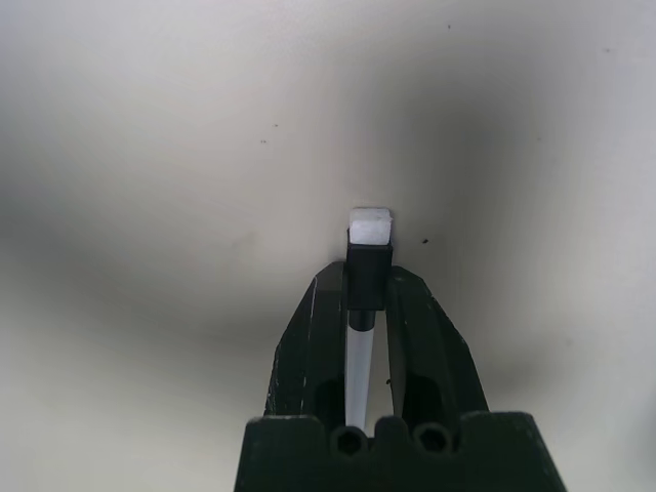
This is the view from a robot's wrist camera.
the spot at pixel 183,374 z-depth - 17.7 cm
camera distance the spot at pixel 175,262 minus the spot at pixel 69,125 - 2.5 cm
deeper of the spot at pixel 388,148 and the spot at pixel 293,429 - the spot at pixel 388,148
